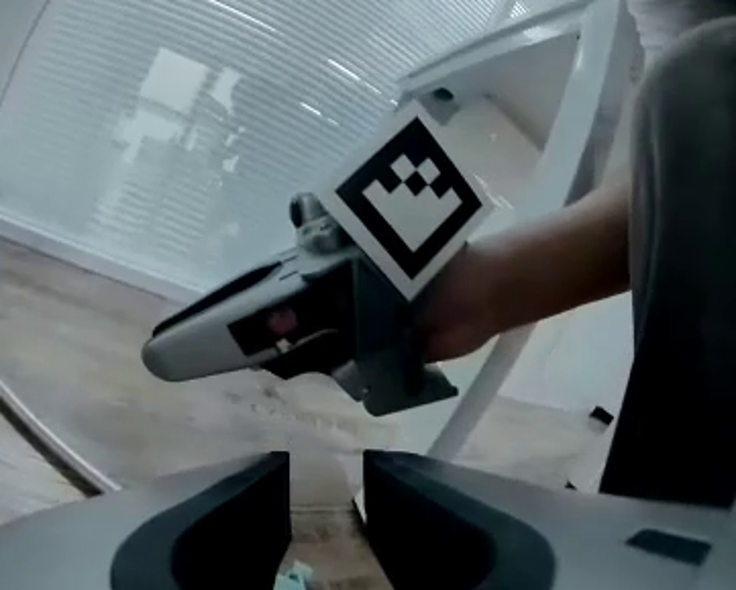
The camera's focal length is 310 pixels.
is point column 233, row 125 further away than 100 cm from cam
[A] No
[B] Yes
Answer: A
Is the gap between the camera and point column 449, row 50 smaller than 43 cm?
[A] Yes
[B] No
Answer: B
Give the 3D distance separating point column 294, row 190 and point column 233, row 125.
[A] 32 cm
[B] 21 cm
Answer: B
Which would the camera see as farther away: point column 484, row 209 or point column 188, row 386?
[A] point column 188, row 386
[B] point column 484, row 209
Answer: A
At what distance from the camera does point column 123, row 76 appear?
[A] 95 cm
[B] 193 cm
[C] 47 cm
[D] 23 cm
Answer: C
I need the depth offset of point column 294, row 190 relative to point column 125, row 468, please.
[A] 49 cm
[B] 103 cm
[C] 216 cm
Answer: A
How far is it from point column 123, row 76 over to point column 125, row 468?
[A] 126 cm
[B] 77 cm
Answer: B
